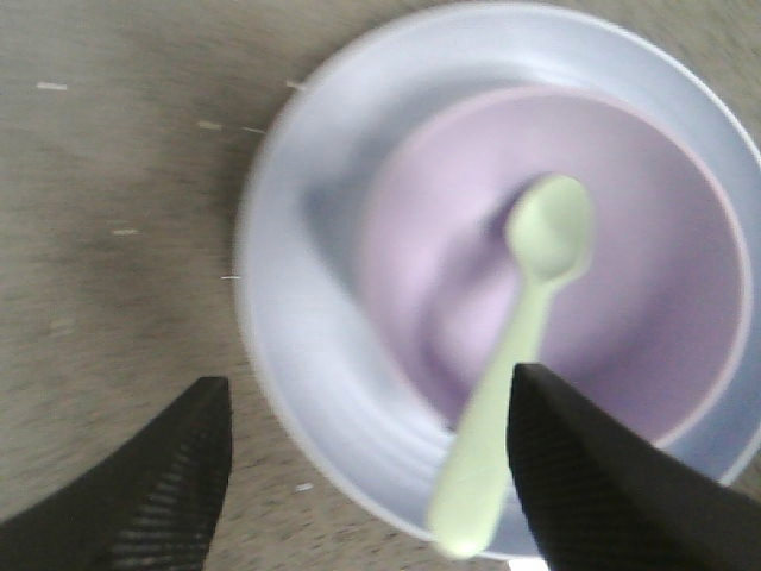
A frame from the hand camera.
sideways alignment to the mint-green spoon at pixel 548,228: 0.079m to the right
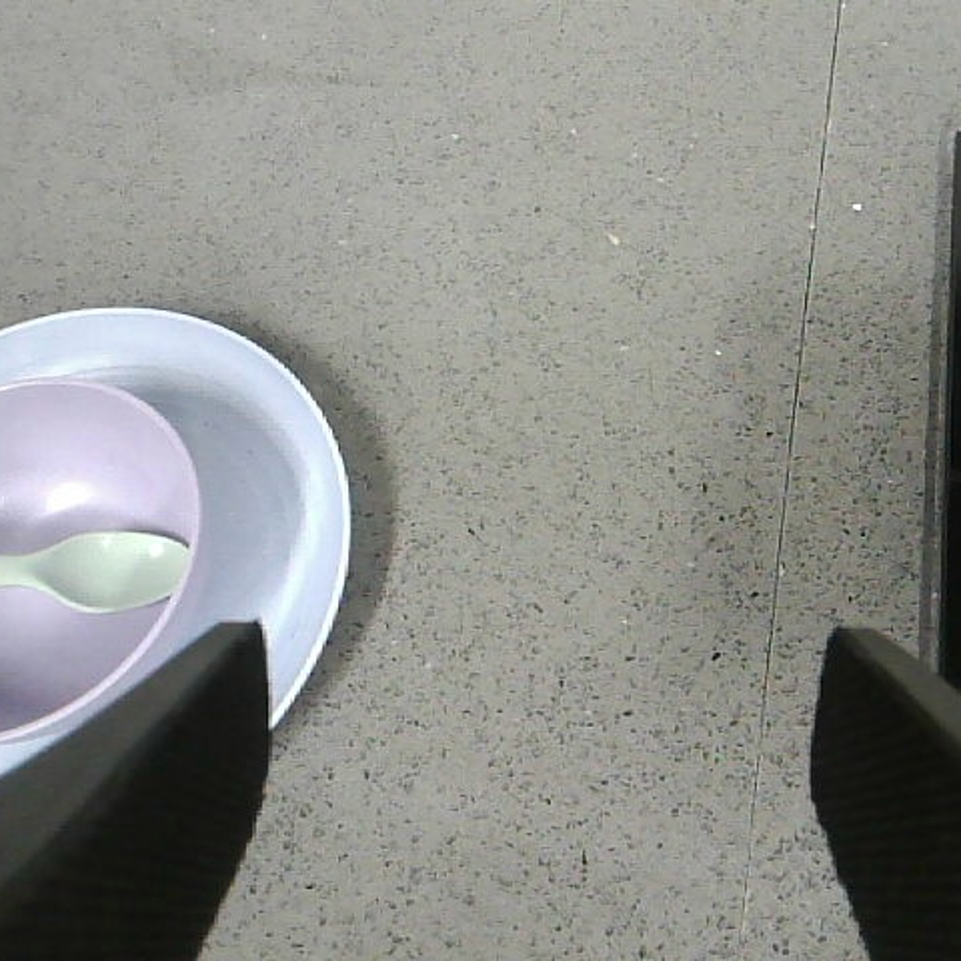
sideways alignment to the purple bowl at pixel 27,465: 0.213m to the left
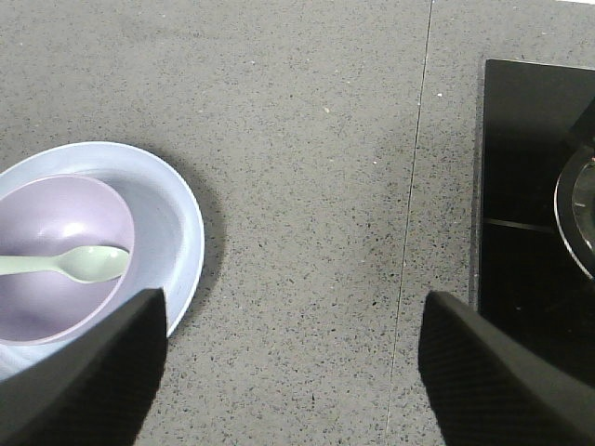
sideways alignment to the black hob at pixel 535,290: 0.190m to the right
